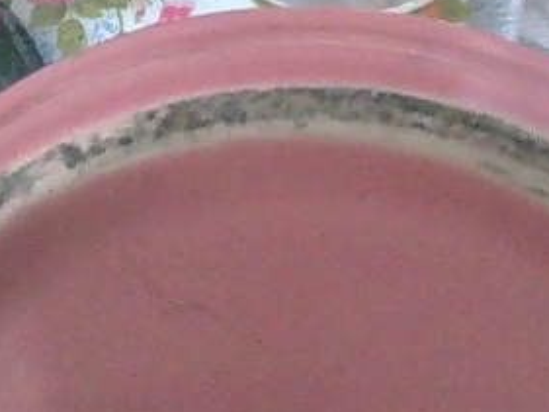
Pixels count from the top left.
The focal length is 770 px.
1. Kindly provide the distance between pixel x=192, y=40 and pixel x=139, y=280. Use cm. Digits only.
1.9
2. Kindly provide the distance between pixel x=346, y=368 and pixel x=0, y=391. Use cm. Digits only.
2.5
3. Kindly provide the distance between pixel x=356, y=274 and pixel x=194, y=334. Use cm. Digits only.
1.2
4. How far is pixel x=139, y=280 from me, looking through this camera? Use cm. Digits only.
5.6
